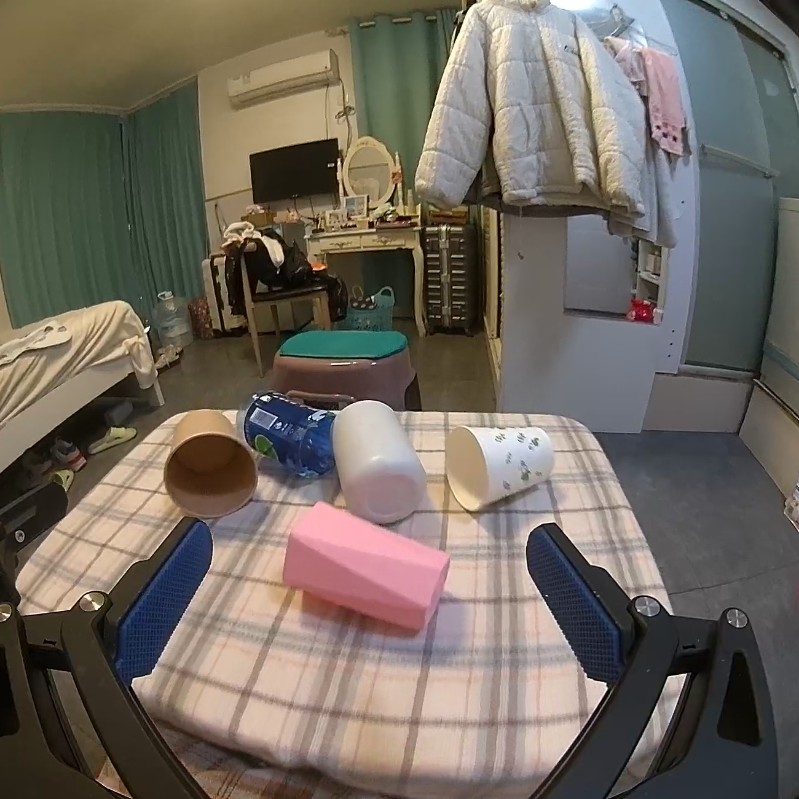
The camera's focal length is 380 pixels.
Vertically in the frame, which direction is the green cushion at (343, 345) from the brown paper cup at (209, 467): down or up?
up
Picture-wise, does getting the plaid cloth at (372, 663) to the blue printed cup at (292, 439) require moving it down or up?
up
On the screen, to get to the plain white cup at (380, 460), which vertical direction does the plaid cloth at (372, 663) need to take?
up
Image-space vertical direction needed to move the green cushion at (343, 345) onto the pink faceted cup at (365, 568): up or down?
down
right or left: where does the brown paper cup at (209, 467) have to go to get to the plain white cup at (380, 460)?
right
